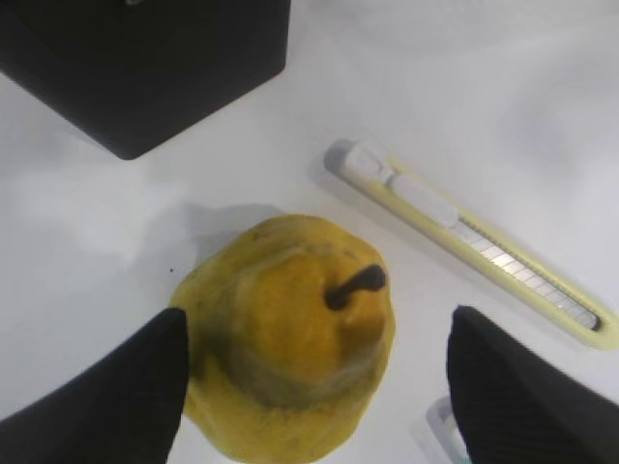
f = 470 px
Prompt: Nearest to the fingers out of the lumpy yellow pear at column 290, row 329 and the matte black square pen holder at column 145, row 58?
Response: lumpy yellow pear

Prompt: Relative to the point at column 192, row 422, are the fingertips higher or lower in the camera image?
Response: higher

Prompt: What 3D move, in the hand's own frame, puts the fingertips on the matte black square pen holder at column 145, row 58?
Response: left: 4.5 cm; up: 6.7 cm; forward: 2.9 cm

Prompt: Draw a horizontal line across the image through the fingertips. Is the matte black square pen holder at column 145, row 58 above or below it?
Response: above

